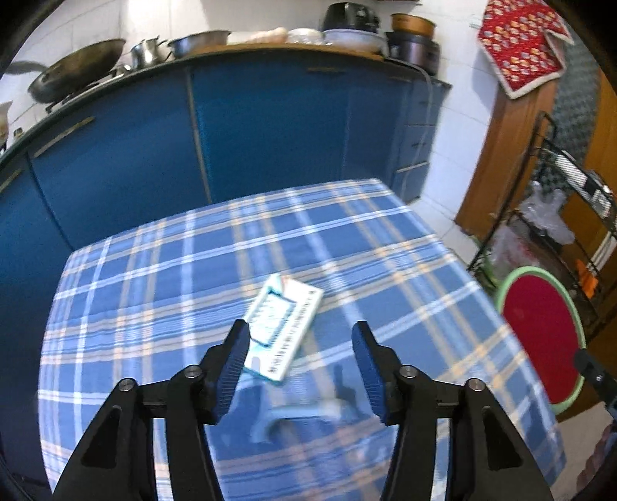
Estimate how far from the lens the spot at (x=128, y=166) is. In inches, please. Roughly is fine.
14
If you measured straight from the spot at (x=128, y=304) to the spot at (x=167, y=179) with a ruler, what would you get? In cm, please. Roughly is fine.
35
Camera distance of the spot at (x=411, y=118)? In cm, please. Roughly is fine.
84
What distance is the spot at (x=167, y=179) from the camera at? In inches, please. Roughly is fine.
18
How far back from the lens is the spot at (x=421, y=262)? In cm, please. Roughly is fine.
25
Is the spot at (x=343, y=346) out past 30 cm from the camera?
No.
